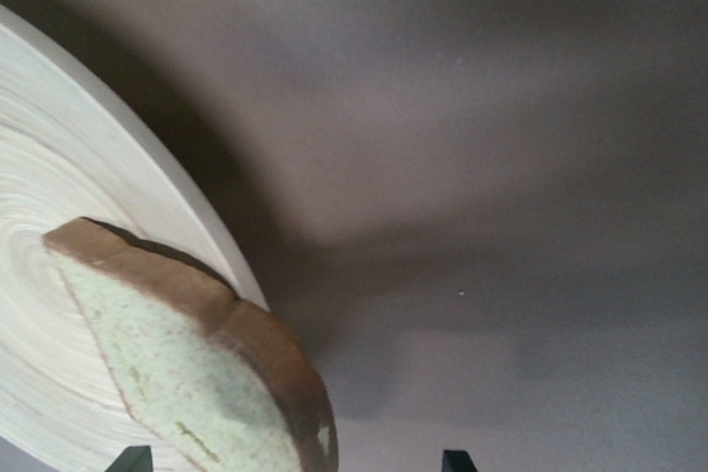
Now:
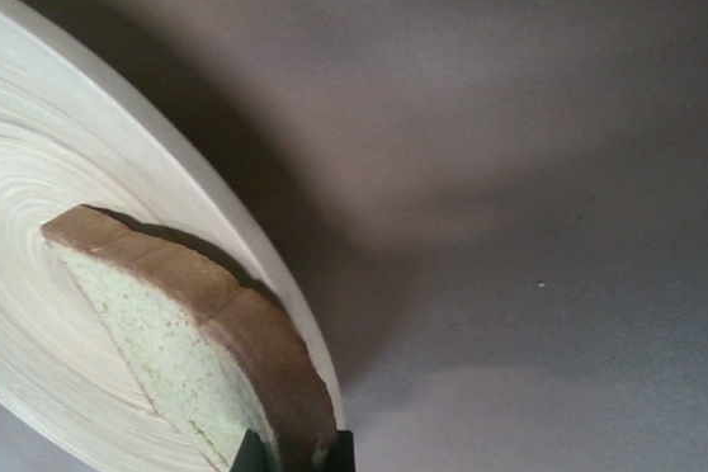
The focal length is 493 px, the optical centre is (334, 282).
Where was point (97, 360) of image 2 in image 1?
[56, 354]
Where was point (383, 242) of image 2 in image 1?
[333, 251]
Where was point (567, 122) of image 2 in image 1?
[482, 160]
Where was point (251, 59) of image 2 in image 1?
[227, 88]
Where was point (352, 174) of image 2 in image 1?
[308, 191]
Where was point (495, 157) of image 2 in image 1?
[426, 185]
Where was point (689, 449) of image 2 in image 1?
[580, 437]
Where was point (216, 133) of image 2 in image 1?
[191, 148]
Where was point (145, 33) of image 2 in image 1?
[133, 57]
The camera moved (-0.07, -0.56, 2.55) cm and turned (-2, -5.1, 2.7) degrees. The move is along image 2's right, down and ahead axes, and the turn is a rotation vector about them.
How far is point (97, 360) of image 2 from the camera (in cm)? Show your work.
Match in image 1: (56, 354)
Lens distortion: small
With the camera's turn undone = (56, 354) rotated by (2, 5.1, -2.7) degrees = (115, 345)
Parallax in x = 115 - 97 = 18 px
Pixels from centre = 115 - 334 = -219 px
Depth = (focal length * move right - pixels from centre * move ahead) / parallax = (493 * (-0.07) - (-219) * 2.55) / 18 = (-34.51 - (-558.45)) / 18 = 523.94 / 18 = 29.1 cm
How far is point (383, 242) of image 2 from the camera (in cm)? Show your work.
Match in image 1: (333, 251)
Lens distortion: small
With the camera's turn undone = (333, 251) rotated by (2, 5.1, -2.7) degrees = (375, 233)
Parallax in y = 233 - 242 = -9 px, too small to triangulate
Depth by eye: about 16.7 cm
